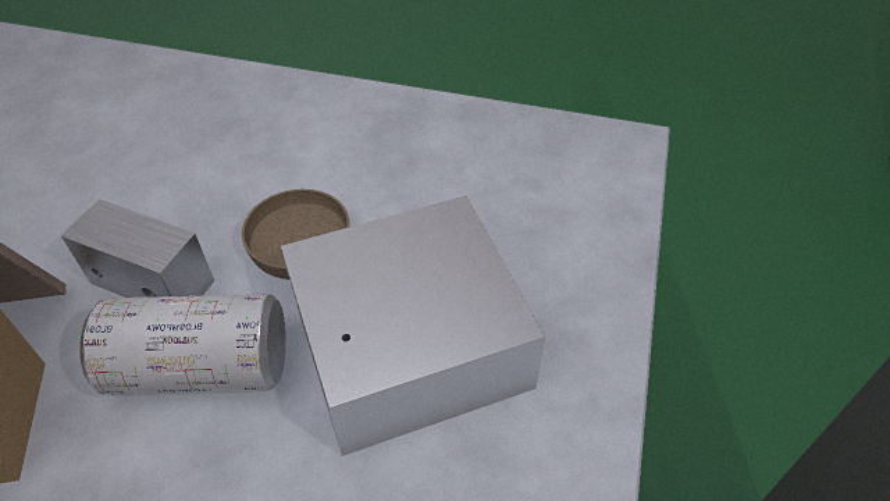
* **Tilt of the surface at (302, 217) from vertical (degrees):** 90 degrees
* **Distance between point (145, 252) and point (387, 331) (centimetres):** 19.5 centimeters
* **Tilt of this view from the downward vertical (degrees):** 40 degrees
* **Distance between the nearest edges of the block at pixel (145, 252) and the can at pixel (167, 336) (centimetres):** 1.0 centimeters
